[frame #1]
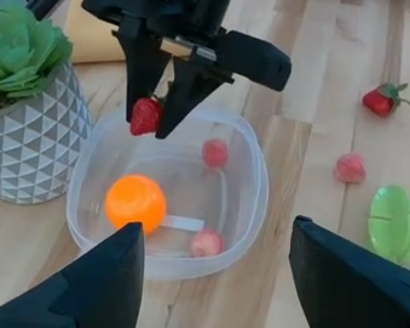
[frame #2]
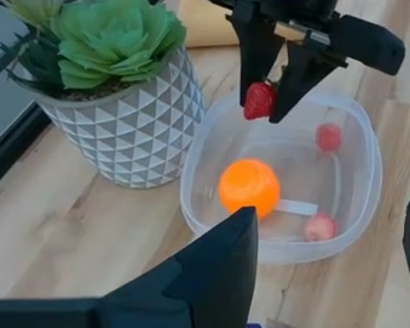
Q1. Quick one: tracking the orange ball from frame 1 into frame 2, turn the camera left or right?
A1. Right

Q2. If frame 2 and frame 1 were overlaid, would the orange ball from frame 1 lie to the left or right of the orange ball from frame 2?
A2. Left

